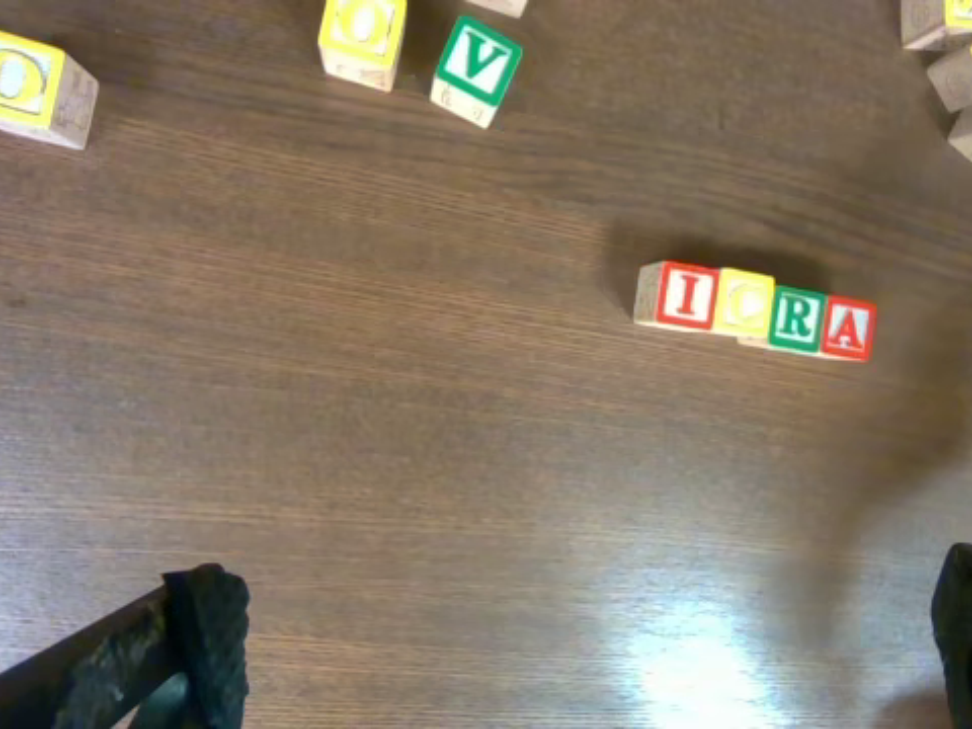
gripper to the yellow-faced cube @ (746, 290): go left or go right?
right

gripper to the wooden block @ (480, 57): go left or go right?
left

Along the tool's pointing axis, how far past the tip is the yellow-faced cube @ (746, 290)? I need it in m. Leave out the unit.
0.233

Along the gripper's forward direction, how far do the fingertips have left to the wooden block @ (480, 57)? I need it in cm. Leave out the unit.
24.0

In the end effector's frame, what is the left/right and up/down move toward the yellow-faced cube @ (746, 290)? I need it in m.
0.086 right, 0.036 down

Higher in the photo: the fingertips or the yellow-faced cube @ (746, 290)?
the yellow-faced cube @ (746, 290)

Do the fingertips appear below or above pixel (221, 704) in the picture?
above

